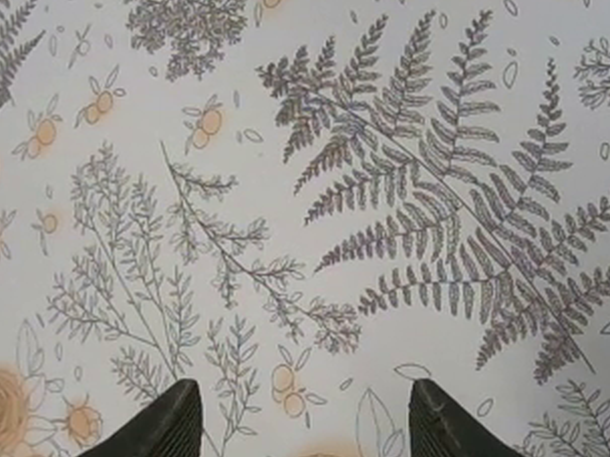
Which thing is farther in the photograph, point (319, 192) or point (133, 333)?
point (133, 333)

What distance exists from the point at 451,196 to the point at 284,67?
86 millimetres

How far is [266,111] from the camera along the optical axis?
301mm

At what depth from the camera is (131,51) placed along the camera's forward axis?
34.4cm

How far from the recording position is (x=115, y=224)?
1.085 ft

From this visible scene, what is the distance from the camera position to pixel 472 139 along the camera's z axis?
0.841 ft

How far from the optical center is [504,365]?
0.778 ft

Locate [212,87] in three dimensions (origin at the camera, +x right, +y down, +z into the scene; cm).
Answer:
(-3.6, -5.5, 31.7)

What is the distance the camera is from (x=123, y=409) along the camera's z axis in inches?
12.27

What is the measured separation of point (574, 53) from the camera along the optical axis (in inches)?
9.62

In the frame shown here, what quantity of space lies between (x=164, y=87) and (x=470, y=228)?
0.483ft

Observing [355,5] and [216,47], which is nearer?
[355,5]

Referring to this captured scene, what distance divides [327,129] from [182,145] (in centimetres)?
6.6

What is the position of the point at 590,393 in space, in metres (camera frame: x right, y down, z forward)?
(0.082, 0.047, 0.223)

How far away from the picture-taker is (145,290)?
0.316 meters

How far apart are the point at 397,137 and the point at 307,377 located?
87 millimetres

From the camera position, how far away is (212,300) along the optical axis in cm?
29.9

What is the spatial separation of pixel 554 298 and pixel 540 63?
2.90 inches

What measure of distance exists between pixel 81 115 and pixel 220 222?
95 mm

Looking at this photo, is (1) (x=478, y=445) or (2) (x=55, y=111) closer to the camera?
(1) (x=478, y=445)

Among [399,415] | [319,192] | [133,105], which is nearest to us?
[399,415]

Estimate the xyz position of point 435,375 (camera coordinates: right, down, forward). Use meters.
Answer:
(0.041, 0.047, 0.248)

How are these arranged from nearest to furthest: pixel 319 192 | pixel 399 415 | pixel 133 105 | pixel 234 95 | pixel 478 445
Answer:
pixel 478 445 < pixel 399 415 < pixel 319 192 < pixel 234 95 < pixel 133 105
